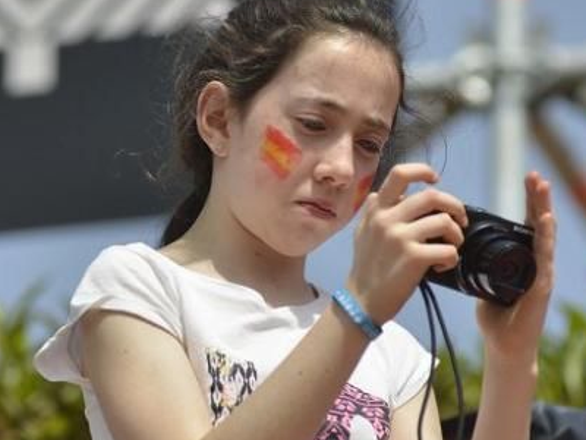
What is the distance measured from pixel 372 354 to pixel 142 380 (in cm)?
50

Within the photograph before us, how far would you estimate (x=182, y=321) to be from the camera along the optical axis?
5.58 m

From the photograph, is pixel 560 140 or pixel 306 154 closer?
pixel 306 154

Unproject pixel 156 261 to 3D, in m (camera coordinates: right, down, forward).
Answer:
(-0.16, 0.05, 5.69)

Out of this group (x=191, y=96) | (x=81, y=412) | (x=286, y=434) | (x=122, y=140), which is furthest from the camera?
(x=122, y=140)

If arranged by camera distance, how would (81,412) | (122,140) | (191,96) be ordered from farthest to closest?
1. (122,140)
2. (81,412)
3. (191,96)

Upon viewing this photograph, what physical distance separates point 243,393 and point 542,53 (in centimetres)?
717

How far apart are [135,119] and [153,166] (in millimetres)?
5708

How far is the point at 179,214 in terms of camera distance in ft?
20.1

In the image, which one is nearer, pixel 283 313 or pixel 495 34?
pixel 283 313

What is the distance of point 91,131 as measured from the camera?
481 inches

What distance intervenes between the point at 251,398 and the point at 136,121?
694 cm

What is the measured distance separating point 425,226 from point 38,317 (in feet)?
17.3

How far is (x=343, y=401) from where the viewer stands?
18.6ft

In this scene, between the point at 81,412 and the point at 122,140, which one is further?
the point at 122,140

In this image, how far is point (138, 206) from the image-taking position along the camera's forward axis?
12089 mm

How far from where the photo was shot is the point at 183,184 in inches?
244

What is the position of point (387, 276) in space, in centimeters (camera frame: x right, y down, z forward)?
(10, 6, 511)

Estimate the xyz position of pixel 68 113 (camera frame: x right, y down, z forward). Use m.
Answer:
(-0.56, -0.26, 12.31)

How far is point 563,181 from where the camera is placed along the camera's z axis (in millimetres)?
15204

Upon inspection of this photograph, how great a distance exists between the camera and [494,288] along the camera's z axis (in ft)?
17.4

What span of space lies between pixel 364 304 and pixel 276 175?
1.59 ft

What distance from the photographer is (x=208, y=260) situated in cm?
578
